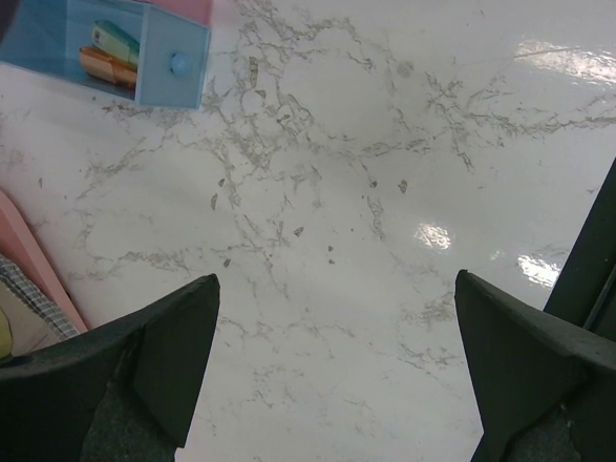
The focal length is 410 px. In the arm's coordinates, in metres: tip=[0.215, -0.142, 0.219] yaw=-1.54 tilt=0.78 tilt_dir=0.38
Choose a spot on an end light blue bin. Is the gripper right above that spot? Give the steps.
End light blue bin: at (57, 14)
Spot straight below the gripper: (420, 214)
Offset right in the image ≈ -0.348 m
Offset up in the image ≈ 0.190 m
Image right, in the arm's axes = (cos(yaw), sin(yaw)) = (cos(-1.54), sin(-1.54)) = (0.031, -1.000)
Image up, in the arm's axes = (-sin(yaw), cos(yaw)) = (1.000, 0.031)
Move = offset right · image right + offset up · image up = -0.348 · (0.031, -1.000) + 0.190 · (1.000, 0.031) = (0.179, 0.354) m
Goal = tip + move = (0.215, -0.142) + (0.179, 0.354) = (0.394, 0.212) m
Distance to move = √(0.179² + 0.354²) = 0.397 m
Lined up (within 0.02 m)? 0.397 ≥ 0.02, so no
